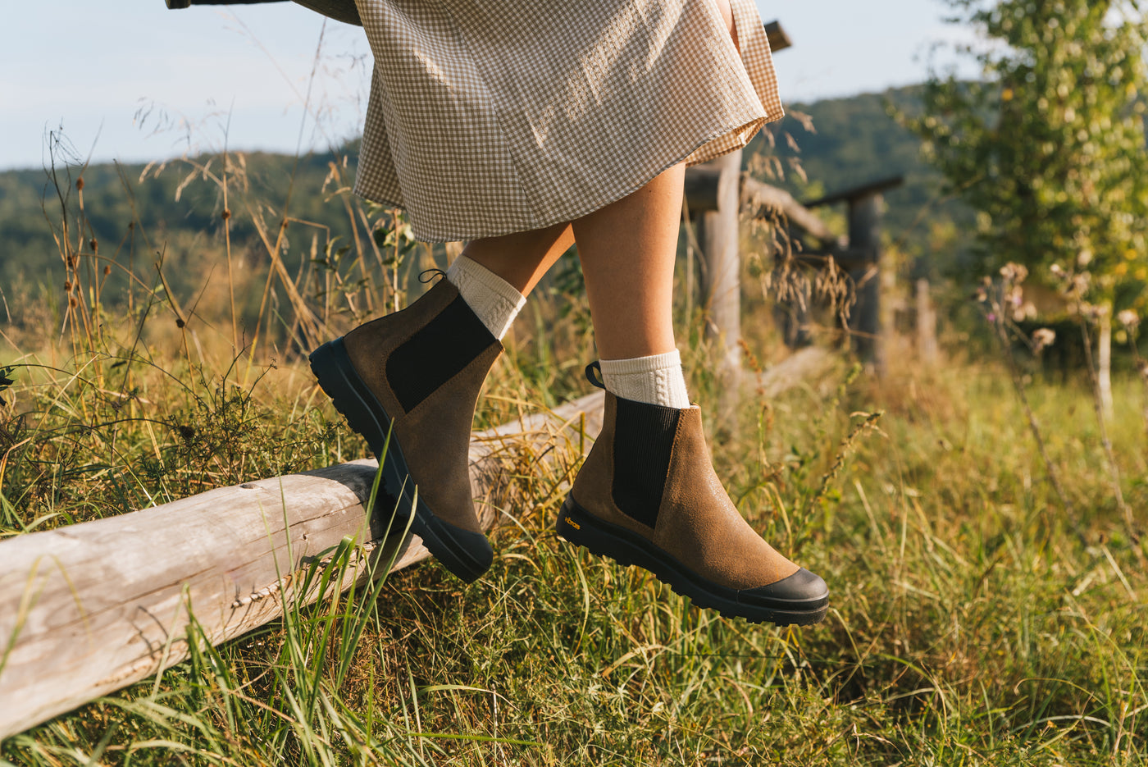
Checking: how far is the spot at x=644, y=98 from my camera right now (inches)? Number only.

32.5

Along the viewing direction, how far away is the boot toe cap seen at x=790, y=592 (inches)? Number only.

34.6

What distance is there between the brown suede boot seen at x=419, y=414 and the lugged outsole seen at x=675, y=569 (inches)? Number only.

11.4

is the lugged outsole seen at x=675, y=569 further away than 30 inches from cam
Reply YES or NO.

YES.

please estimate depth for the cream knit sock seen at x=648, y=379
Answer in inches. Number only.

34.4

